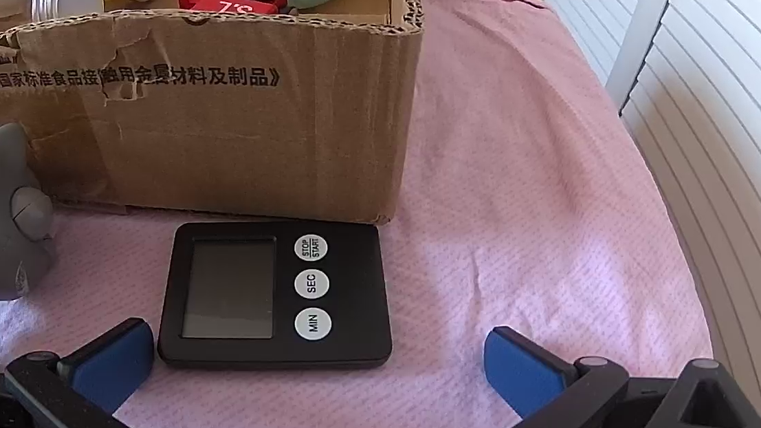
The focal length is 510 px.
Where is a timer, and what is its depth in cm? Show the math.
Pixel: (276, 296)
Opposite edges: (166, 294), (386, 294)
Size in the image = 386 - 166 = 220 px
Actual size: about 6.8 cm
Depth = focal length * actual size / size in the image = 510 * 6.8 / 220 = 15.8 cm
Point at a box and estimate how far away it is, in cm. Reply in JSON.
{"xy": [201, 124], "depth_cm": 14.3}
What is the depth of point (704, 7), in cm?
34.1
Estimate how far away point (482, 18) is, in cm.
28.8
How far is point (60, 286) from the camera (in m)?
0.159
